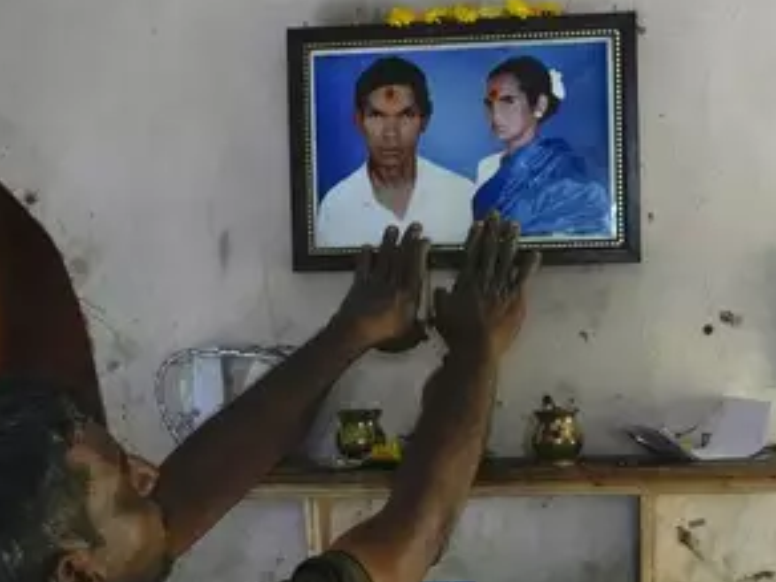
Find the distance between the framed photograph and the camera.
[A] 3.9 feet
[B] 1.0 feet
[C] 2.0 feet
[D] 7.9 feet
[D]

Tell me the actual length of the framed photograph.
[A] 3.0 feet
[B] 1.4 feet
[C] 0.7 feet
[D] 0.3 feet
[B]

Find the depth of the wooden shelf located at <562, 477>.
[A] 2.0 feet
[B] 1.1 feet
[C] 3.9 feet
[D] 7.4 feet
[D]

